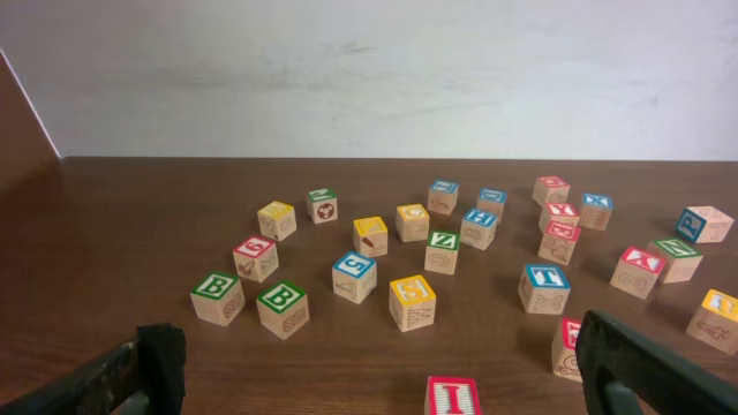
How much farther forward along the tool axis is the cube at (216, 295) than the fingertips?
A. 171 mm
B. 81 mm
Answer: A
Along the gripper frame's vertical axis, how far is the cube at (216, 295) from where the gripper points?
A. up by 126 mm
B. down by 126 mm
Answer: B
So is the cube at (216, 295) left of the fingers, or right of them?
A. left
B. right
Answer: A
